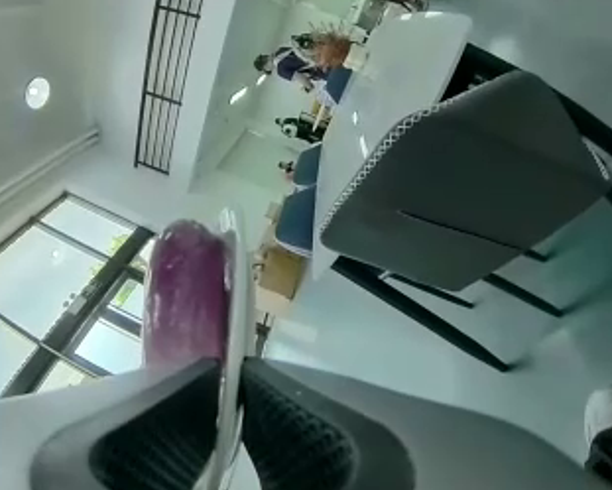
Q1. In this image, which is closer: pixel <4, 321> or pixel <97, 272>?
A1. Pixel <4, 321>

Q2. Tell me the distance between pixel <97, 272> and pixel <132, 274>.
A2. Roughly 57 centimeters

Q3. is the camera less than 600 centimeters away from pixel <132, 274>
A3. Yes

